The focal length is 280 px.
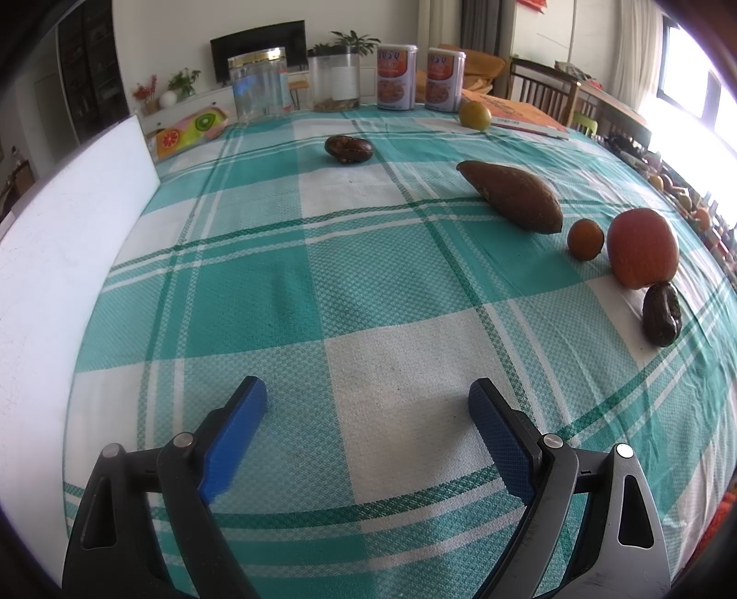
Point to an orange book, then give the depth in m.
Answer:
(520, 117), 0.366 m

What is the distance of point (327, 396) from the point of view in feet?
0.378

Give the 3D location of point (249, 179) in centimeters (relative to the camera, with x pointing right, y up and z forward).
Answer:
(-11.1, 12.1, 23.8)

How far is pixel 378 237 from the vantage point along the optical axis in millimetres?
176

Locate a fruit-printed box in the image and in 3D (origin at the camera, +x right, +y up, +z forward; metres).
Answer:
(191,128), at (-0.262, 0.267, 0.310)

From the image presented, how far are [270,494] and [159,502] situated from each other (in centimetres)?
5.8

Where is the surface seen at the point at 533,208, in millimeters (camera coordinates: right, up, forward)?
(121, 70, 171)

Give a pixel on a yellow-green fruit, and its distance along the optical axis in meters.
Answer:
(476, 115), 0.320 meters

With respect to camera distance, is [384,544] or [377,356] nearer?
[384,544]

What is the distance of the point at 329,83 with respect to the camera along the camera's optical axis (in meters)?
0.348

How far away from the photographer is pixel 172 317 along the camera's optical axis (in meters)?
0.139

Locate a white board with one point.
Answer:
(59, 230)

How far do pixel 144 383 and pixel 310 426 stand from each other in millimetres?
95

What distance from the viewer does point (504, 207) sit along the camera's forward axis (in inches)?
7.33

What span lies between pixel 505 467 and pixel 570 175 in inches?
14.38

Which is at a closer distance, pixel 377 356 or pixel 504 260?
pixel 377 356

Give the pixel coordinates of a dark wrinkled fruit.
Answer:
(661, 315)

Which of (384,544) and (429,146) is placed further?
(429,146)

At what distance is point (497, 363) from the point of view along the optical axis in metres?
0.122

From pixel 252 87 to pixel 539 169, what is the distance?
41.9 cm

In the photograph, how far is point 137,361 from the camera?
0.120 meters

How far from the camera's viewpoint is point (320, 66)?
1.070ft

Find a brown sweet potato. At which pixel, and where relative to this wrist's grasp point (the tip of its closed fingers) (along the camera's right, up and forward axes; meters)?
(511, 196), offset (0.108, 0.115, 0.047)
